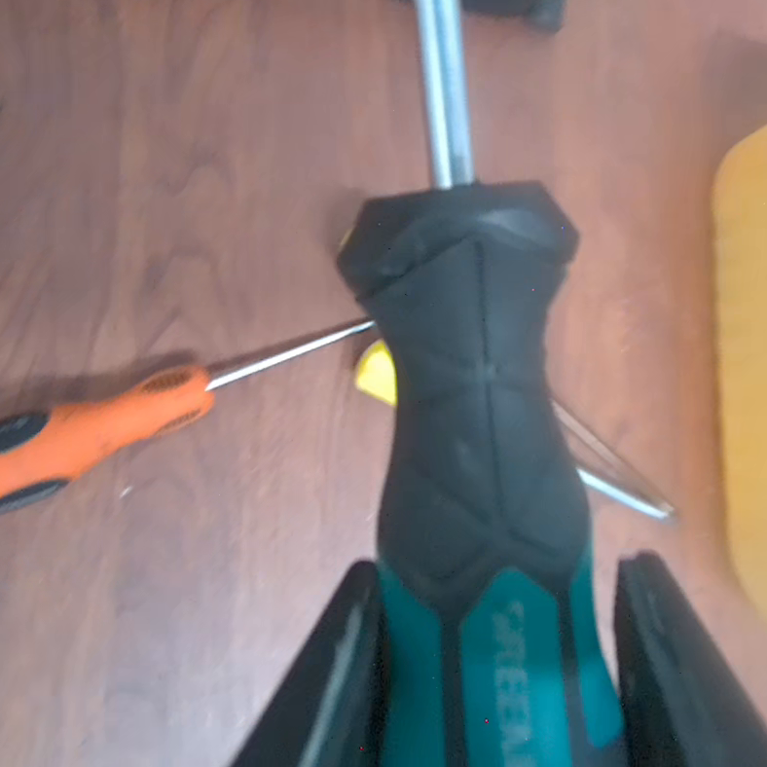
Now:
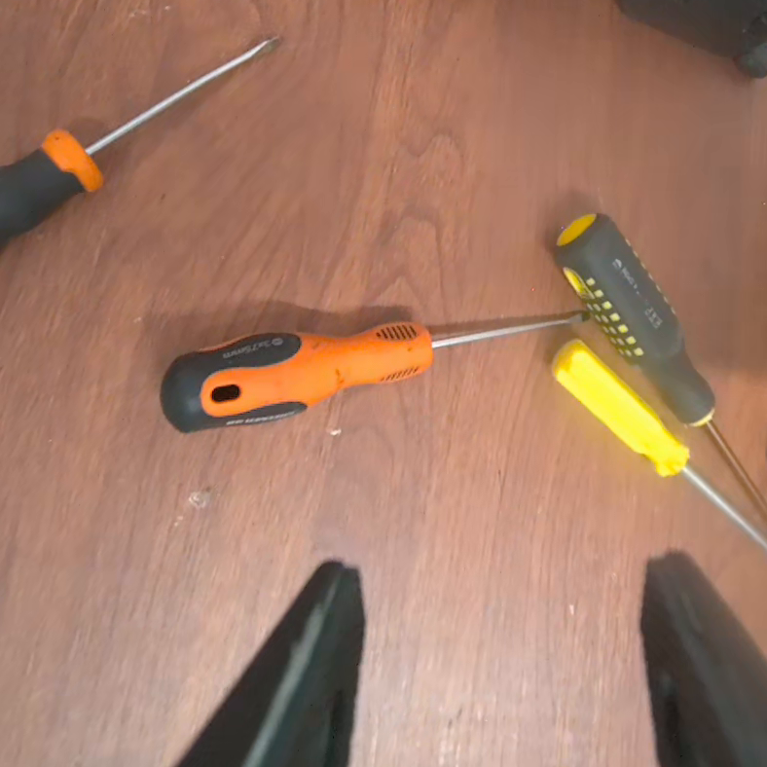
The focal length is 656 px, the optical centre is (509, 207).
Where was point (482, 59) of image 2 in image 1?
[238, 78]
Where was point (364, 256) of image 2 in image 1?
[131, 307]
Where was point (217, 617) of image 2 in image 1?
[18, 704]
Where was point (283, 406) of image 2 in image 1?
[37, 486]
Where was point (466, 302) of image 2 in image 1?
[255, 328]
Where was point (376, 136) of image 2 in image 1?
[126, 183]
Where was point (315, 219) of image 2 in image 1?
[68, 282]
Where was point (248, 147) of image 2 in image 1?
out of view
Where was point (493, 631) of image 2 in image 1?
hidden
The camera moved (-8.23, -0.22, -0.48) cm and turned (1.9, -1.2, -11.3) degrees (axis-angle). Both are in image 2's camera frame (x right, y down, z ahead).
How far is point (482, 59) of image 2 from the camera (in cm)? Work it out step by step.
Same point in image 1: (238, 78)
Lens distortion: small, but non-square pixels can throw off triangulation
Depth ≈ 27.5 cm
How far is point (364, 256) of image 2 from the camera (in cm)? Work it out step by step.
Same point in image 1: (131, 307)
Lens distortion: small
With the camera's turn undone = (131, 307) rotated by (-1.9, 1.2, 11.3) degrees = (133, 254)
Shift in x = 133 - 364 = -231 px
Pixels from centre = 133 - 509 = -376 px
Depth = (focal length * move right - pixels from centre * move ahead) / shift = (656 * (-8.23) - (-376) * (-0.48)) / (-231) = (-5398.88 - 180.48) / (-231) = -5579.36 / (-231) = 24.2 cm
